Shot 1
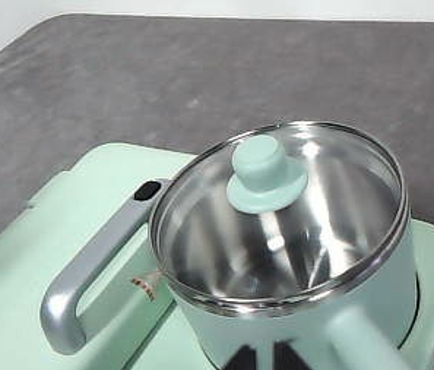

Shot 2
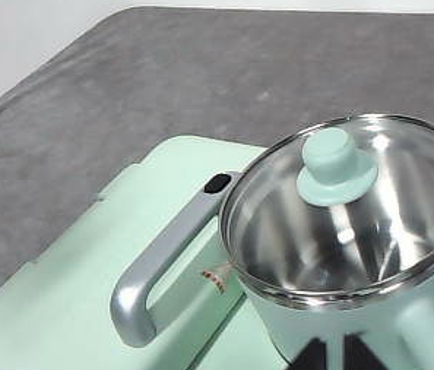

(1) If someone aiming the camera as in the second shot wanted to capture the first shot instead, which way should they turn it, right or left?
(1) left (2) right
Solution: (2) right
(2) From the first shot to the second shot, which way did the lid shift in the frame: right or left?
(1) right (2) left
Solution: (1) right
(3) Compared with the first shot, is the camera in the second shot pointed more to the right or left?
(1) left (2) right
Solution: (1) left
